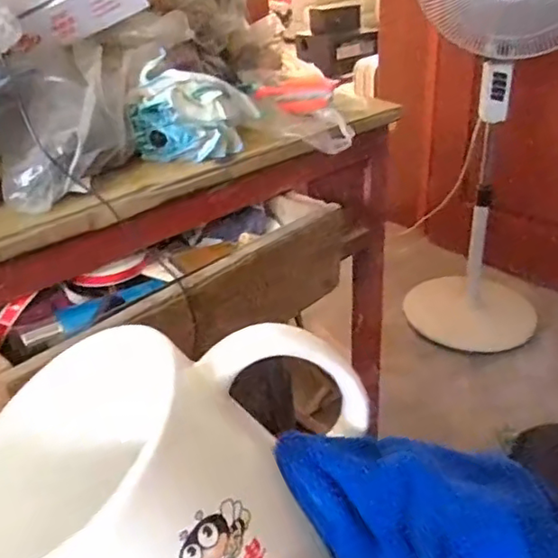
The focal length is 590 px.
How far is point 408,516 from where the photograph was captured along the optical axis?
0.623 ft

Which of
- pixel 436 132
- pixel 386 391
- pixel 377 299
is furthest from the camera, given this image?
pixel 436 132

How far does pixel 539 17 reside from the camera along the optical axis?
46.68 inches

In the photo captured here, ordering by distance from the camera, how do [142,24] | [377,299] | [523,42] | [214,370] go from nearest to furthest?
[214,370] < [142,24] < [377,299] < [523,42]

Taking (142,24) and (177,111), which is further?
(142,24)

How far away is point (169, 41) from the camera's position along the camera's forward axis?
717mm

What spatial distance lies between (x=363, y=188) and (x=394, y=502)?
70.8cm

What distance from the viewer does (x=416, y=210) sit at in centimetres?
219.1

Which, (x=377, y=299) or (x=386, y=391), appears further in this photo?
(x=386, y=391)

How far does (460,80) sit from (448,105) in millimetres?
115

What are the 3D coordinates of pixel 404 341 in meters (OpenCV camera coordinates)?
(0.369, 0.182, 1.711)

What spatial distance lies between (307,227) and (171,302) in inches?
8.23

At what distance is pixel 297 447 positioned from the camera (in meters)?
0.194

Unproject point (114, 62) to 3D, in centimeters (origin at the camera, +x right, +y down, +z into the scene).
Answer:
(-18.0, -23.8, 64.9)

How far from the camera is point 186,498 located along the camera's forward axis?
158 mm

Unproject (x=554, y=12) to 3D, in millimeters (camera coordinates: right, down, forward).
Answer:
(561, -541, 1156)

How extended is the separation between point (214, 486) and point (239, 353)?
1.57 inches

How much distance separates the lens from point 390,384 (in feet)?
5.791

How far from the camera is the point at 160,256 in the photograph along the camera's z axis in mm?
661

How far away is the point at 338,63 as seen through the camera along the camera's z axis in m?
2.568

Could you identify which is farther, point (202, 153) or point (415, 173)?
point (415, 173)

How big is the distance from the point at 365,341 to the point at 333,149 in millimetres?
404

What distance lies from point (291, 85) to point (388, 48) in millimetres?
1364
